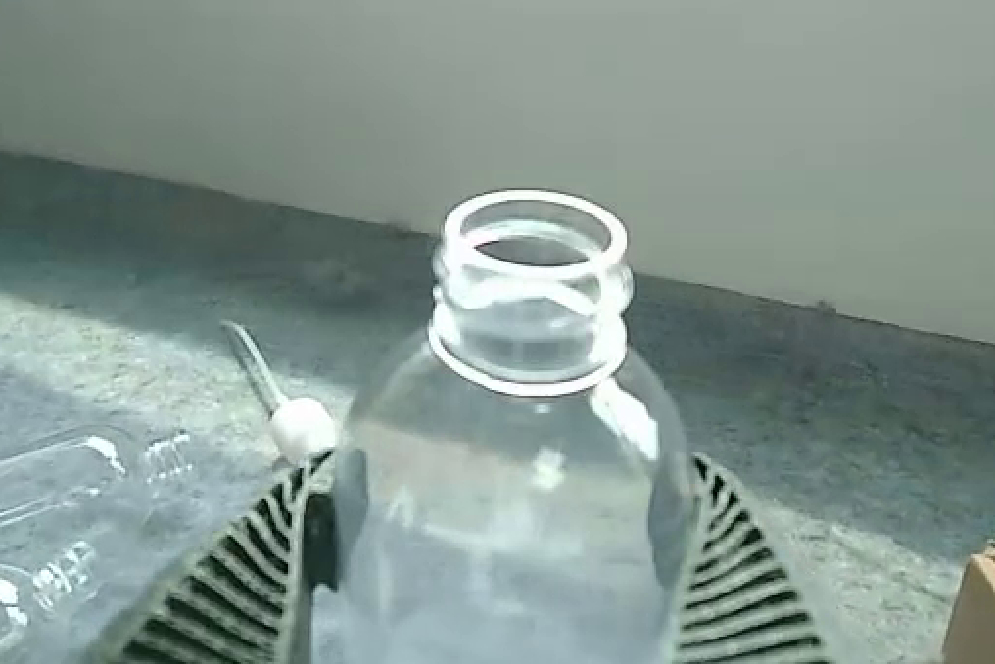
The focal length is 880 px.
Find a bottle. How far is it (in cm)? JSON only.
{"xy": [520, 496], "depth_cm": 9.9}
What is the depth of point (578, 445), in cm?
9.9
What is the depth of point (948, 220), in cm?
41.9
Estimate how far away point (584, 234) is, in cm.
10.4
